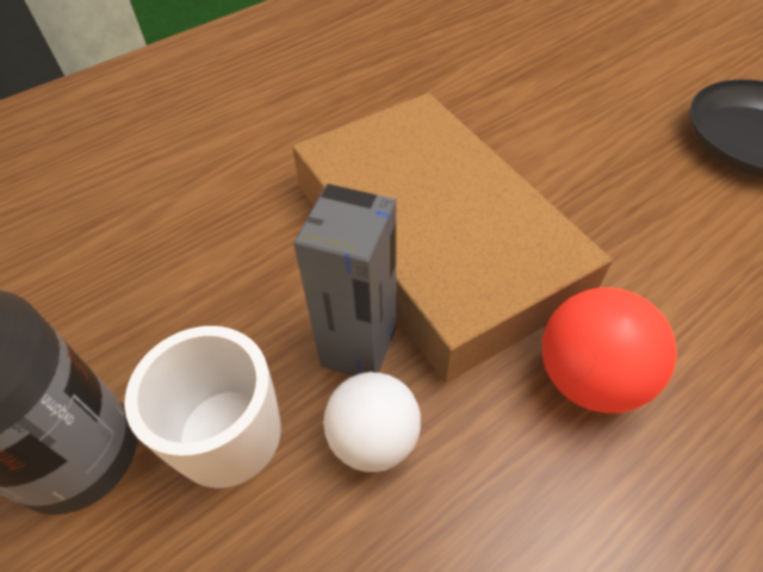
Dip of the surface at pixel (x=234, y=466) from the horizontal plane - 86 degrees
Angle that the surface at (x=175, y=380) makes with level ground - 87 degrees
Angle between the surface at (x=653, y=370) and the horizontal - 51 degrees
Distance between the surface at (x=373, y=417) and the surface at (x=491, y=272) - 9.7 cm
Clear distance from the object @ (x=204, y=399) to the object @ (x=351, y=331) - 2.7 cm
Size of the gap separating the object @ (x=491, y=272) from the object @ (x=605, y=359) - 0.6 cm
